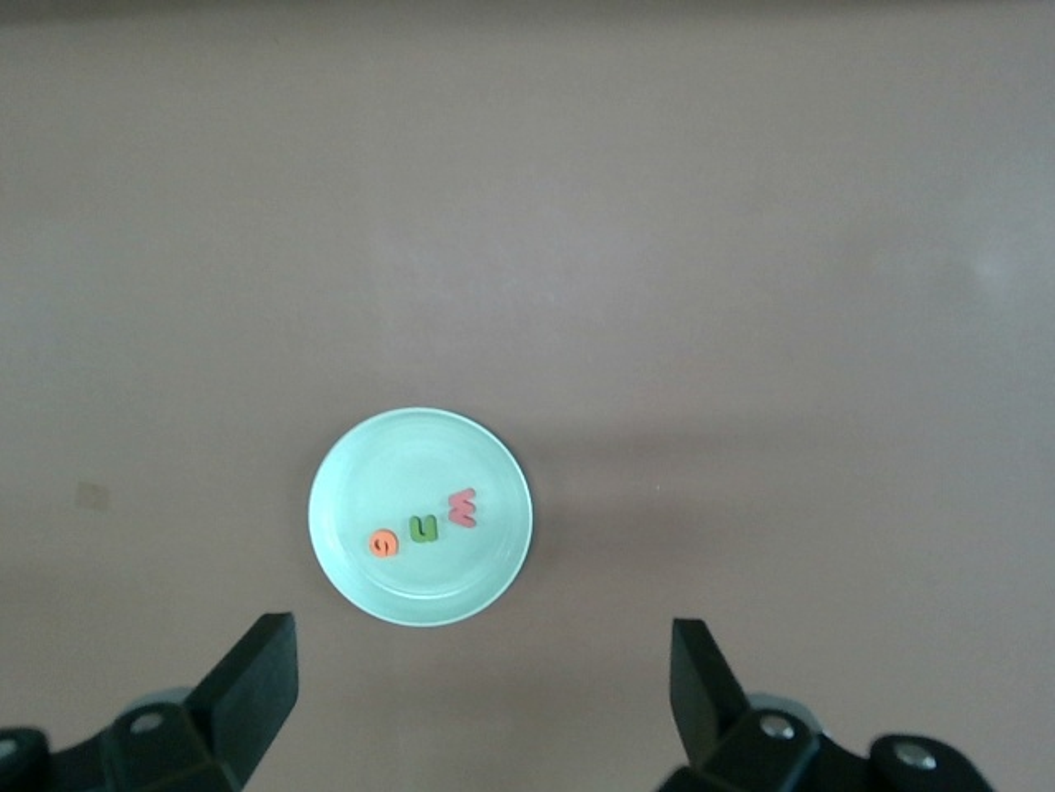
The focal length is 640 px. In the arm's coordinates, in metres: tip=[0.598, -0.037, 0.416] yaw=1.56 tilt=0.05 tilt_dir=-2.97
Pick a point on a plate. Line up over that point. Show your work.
Plate: pixel (419, 507)
Where the gripper would land: (520, 434)
Gap right in the picture ≈ -0.093 m
Gap up in the picture ≈ -0.066 m
Picture right, in the arm's axes = (cos(yaw), sin(yaw)) = (cos(1.56), sin(1.56)) = (0.011, 1.000)
Picture up, in the arm's axes = (-sin(yaw), cos(yaw)) = (-1.000, 0.011)
Move = gap right · picture right + gap up · picture up = -0.093 · (0.011, 1.000) + (-0.066) · (-1.000, 0.011) = (0.065, -0.094) m
Goal = tip + move = (0.598, -0.037) + (0.065, -0.094) = (0.663, -0.131) m
Distance to move = √(0.065² + (-0.094)²) = 0.114 m
Lined up before moving (within 0.02 m)? 0.114 ≥ 0.02, so no
